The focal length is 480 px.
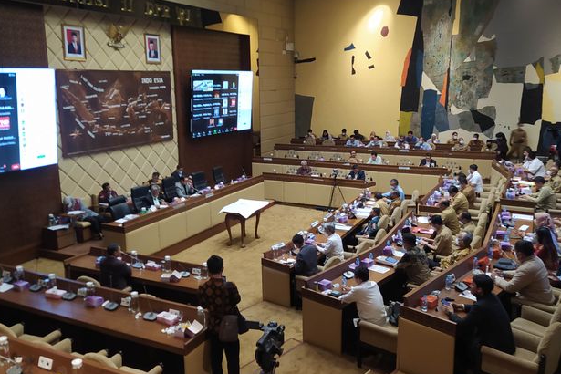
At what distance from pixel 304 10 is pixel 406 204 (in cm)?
983

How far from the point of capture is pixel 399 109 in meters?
15.4

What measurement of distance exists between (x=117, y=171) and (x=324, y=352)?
6.27m

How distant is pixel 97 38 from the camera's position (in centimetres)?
908

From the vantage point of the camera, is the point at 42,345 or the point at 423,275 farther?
the point at 423,275

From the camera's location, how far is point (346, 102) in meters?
16.2

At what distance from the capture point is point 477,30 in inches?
545

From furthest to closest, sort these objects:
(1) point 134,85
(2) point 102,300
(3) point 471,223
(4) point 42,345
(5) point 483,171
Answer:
(5) point 483,171 > (1) point 134,85 > (3) point 471,223 > (2) point 102,300 > (4) point 42,345

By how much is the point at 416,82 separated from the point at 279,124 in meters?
4.51

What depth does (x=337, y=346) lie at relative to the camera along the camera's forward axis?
199 inches

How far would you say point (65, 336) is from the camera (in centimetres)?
495

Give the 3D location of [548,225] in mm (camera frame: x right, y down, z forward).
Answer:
(3815, 551, 6839)

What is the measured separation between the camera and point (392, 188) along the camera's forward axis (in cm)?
949

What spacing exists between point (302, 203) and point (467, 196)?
3.91 metres

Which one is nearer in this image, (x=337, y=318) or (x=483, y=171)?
(x=337, y=318)

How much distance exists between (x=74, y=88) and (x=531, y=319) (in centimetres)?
789

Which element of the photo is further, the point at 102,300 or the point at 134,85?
the point at 134,85

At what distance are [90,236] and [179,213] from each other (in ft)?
5.08

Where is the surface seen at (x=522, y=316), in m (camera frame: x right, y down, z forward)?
(2.45, 1.32, 4.88)

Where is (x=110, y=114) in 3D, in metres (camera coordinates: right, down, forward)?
(-3.29, -1.41, 9.47)

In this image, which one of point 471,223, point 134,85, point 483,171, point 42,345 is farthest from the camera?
point 483,171

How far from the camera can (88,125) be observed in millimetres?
9001

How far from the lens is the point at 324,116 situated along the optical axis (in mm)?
16677
